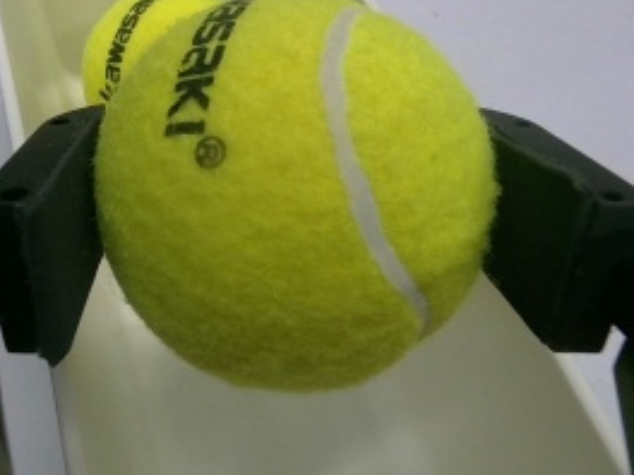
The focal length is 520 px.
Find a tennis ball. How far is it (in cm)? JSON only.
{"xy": [296, 183], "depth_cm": 7.2}
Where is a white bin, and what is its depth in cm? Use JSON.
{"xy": [159, 433], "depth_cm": 17.6}
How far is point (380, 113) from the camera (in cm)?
7.3
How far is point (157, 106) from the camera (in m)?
0.079
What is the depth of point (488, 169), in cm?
8.7
